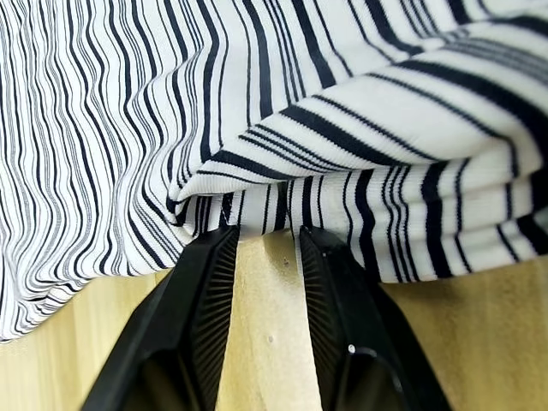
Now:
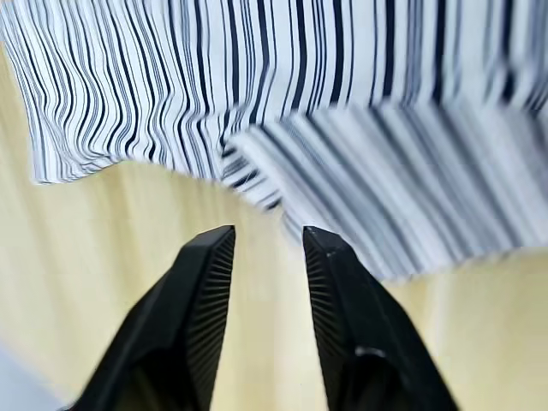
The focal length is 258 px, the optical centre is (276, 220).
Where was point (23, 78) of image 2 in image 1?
out of view
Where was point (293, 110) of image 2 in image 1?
moved
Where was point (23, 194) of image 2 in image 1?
out of view
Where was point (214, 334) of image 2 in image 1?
on the gripper
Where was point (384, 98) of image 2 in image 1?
moved
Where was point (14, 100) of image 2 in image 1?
out of view
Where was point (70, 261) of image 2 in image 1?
out of view
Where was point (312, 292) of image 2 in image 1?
on the gripper
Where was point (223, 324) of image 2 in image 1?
on the gripper
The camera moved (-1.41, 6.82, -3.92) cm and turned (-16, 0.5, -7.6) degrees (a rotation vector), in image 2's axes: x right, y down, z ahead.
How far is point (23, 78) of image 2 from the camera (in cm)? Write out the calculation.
In image 1: out of view, so can't triangulate
Estimated depth: about 23.1 cm
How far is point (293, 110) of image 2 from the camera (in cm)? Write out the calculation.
In image 1: it moved, so can't triangulate
Estimated depth: about 13.2 cm
